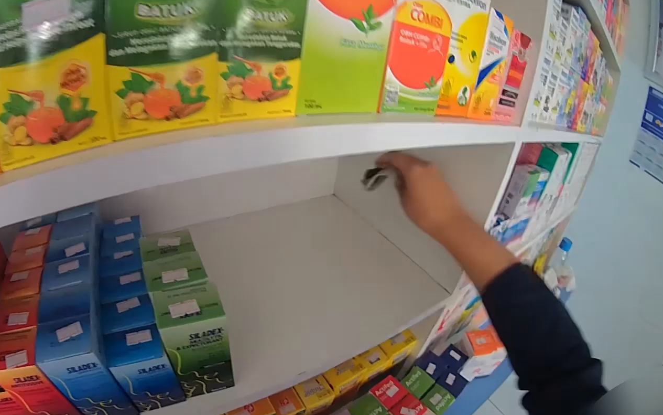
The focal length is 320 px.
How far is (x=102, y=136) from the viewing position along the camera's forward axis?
11.2 centimetres

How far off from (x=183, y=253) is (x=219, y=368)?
10.6 cm

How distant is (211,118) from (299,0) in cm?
7.3

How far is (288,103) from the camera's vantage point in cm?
16.3

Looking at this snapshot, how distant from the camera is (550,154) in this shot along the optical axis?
498 mm

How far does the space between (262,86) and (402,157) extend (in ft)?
0.876

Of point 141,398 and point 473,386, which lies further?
point 473,386

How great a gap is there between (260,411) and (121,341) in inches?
9.02

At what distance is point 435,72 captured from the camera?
209 millimetres

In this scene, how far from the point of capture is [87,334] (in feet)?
0.544

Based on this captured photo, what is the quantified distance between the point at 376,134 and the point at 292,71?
66mm

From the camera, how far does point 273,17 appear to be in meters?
0.131

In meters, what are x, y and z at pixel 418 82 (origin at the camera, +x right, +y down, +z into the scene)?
(0.060, -0.086, 0.206)

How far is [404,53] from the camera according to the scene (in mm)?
187

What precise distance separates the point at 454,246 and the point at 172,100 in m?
0.294

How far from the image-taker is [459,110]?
24.4 centimetres

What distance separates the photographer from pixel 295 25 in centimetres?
14.0

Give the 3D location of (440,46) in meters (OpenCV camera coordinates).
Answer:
(0.077, -0.114, 0.198)

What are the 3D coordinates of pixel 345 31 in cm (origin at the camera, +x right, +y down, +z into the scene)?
(0.9, -9.8, 16.0)
